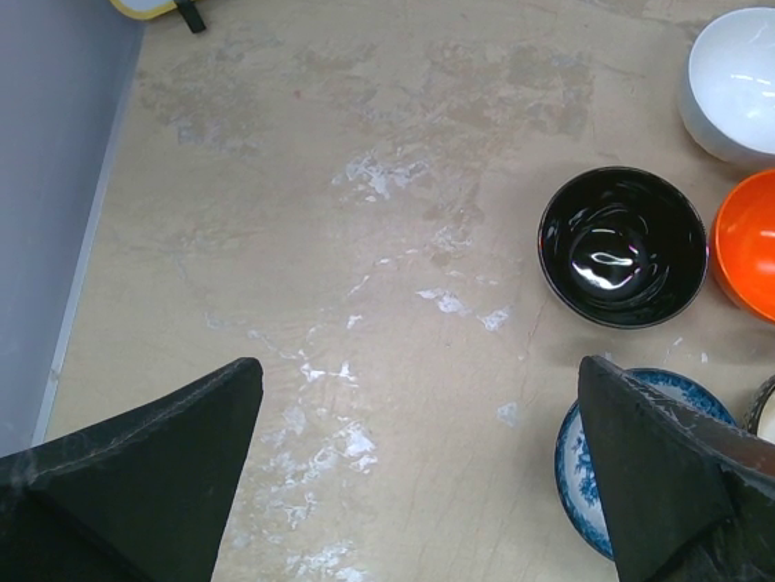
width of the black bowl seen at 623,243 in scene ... 11.0 cm
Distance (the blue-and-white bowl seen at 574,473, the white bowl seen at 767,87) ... 32.7 cm
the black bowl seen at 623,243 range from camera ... 39.2 cm
